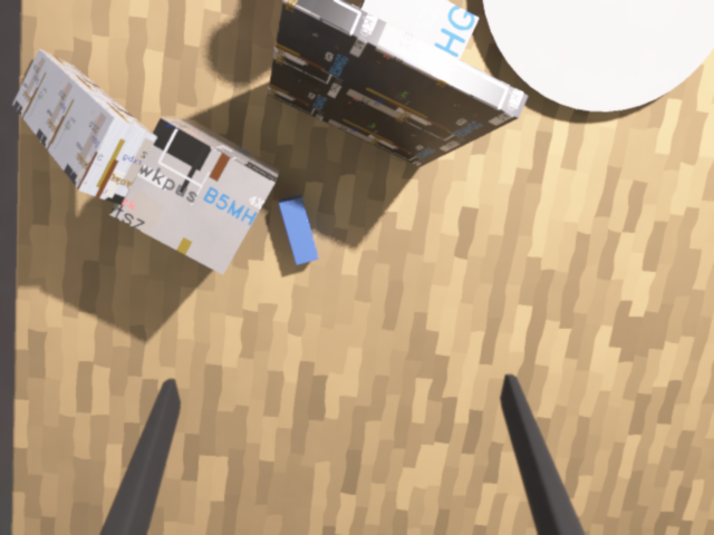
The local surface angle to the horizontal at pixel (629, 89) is 32 degrees.
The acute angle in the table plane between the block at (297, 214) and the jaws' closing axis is 76 degrees.
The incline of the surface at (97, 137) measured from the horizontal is 51 degrees.
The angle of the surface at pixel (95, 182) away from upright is 52 degrees.
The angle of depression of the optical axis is 76 degrees.
